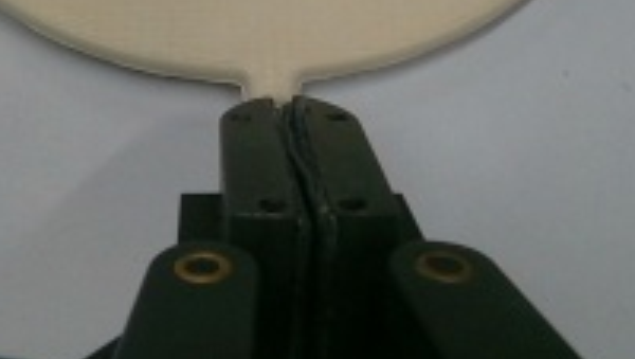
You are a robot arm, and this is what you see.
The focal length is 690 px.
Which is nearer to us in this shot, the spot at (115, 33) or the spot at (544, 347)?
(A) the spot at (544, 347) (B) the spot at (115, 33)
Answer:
(A)
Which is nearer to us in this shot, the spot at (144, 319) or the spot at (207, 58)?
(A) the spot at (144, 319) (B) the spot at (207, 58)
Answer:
(A)
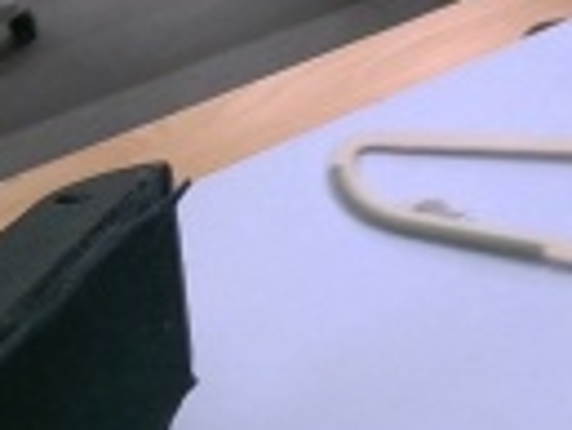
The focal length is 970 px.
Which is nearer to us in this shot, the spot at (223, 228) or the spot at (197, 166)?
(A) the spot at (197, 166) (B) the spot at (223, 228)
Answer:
(B)
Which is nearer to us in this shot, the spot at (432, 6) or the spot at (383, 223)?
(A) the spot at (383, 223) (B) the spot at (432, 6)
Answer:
(A)
